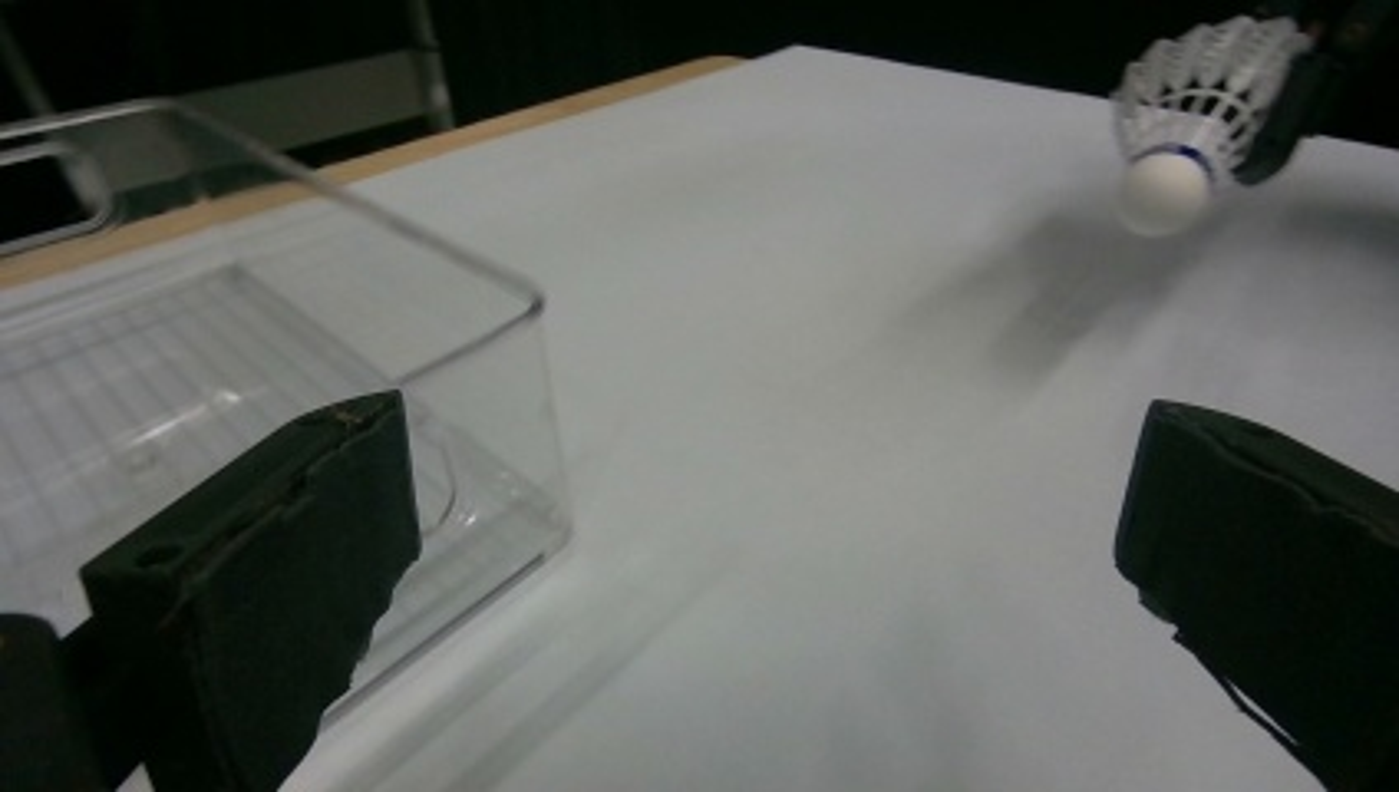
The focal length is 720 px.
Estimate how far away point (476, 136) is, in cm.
49.5
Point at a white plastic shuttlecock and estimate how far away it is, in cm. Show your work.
Pixel: (1192, 100)
Edge pixels: (1126, 78), (1247, 144)
Size in pixels = √((1247 − 1126)² + (144 − 78)²) = 138 px
Physical size ≈ 4.8 cm
Distance = focal length × physical size / size in pixels = 720 × 4.8 / 138 = 25.0 cm
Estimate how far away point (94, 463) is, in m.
0.23
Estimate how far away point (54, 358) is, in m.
0.28
